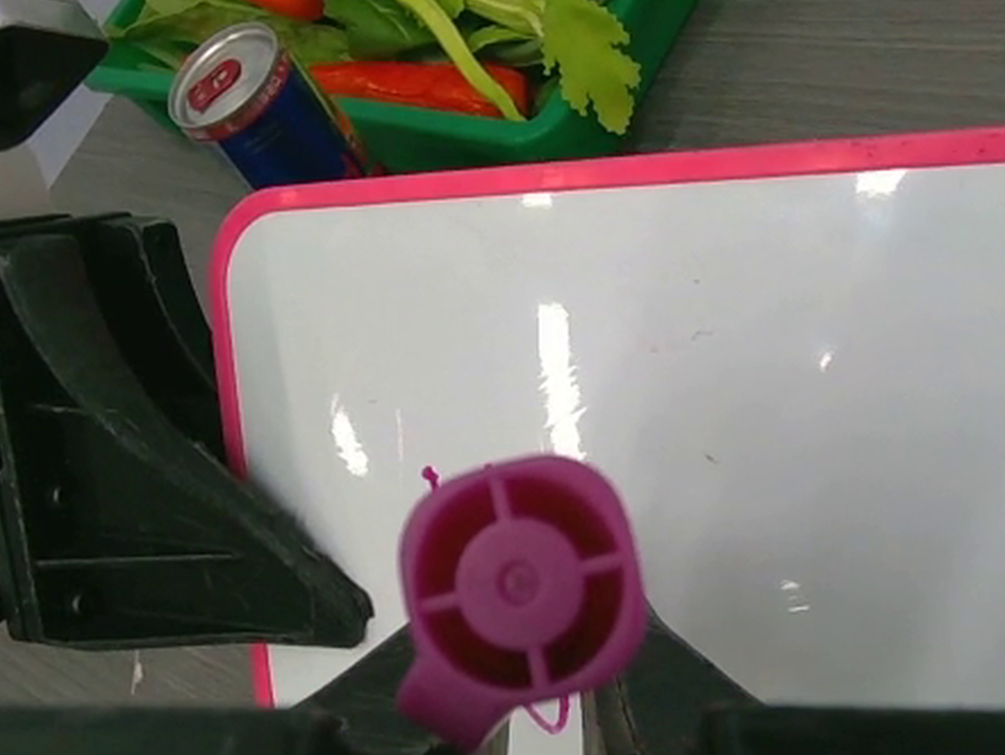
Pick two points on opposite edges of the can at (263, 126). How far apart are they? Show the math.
Real size ≈ 4.4 cm
Opposite edges: (228, 157), (314, 83)
Apparent size = √((314 - 228)² + (157 - 83)²) = 113 px
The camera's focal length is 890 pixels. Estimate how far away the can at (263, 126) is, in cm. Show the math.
Distance from the camera = focal length · real size / apparent size = 890 · 4.4 / 113 = 34.7 cm
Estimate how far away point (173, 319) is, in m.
0.241
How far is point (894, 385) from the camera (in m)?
0.160
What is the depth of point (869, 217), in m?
0.155
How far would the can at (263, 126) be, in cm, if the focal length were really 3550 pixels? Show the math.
Distance from the camera = focal length · real size / apparent size = 3550 · 4.4 / 113 = 138.2 cm
